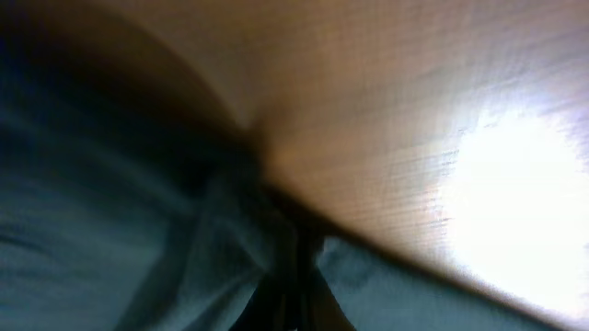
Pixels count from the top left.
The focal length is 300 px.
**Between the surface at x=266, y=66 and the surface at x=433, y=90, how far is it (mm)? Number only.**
43

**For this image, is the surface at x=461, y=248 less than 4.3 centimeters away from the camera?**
no

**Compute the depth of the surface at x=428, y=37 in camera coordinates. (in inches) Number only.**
2.8

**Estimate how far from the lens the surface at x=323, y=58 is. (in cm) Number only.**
7.4

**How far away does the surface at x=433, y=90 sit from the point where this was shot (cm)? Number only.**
7.6

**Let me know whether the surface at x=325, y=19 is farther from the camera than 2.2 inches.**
yes

